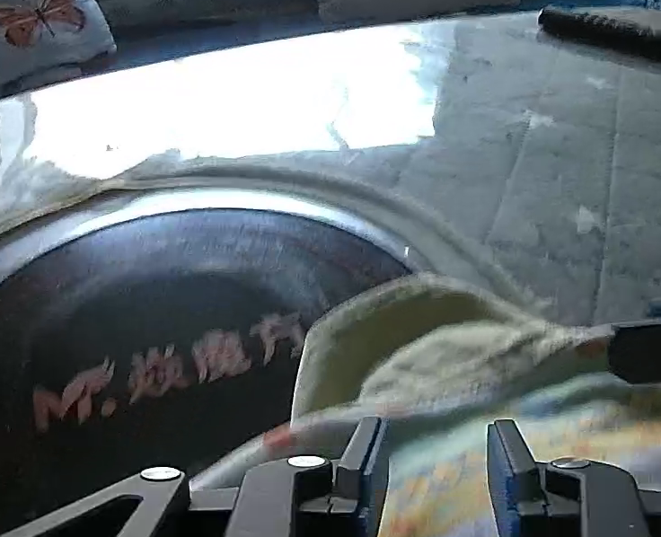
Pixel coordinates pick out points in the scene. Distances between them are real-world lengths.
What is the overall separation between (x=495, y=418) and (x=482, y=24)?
0.480 meters

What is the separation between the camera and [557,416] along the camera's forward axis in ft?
0.646

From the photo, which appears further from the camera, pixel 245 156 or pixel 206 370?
pixel 245 156

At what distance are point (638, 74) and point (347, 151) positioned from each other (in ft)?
0.910

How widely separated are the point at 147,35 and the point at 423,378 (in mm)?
1579

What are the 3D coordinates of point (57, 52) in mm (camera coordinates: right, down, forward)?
(-632, -479, 1368)

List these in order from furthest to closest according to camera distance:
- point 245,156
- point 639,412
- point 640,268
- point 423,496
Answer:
point 245,156, point 640,268, point 639,412, point 423,496

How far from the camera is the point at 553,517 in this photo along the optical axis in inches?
3.86

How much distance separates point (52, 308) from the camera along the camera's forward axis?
28.3 centimetres

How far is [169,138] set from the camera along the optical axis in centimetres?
40.5

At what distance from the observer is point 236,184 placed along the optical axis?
35.7 cm

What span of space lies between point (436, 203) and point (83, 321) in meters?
0.179

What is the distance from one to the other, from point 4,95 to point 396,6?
1027 millimetres

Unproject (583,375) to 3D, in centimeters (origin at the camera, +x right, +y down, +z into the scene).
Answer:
(8.4, 3.6, 21.0)

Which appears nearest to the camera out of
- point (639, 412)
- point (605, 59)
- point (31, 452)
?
point (639, 412)

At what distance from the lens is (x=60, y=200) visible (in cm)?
35.3

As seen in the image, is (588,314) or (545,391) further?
(588,314)

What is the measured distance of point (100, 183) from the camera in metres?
0.365

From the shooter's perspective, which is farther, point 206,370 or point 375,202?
point 375,202

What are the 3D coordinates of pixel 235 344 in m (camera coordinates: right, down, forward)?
(-0.038, 0.030, 0.261)

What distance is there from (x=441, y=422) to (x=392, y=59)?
0.370 m

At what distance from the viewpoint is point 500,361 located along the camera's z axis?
21.6 centimetres

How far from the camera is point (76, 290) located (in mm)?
293
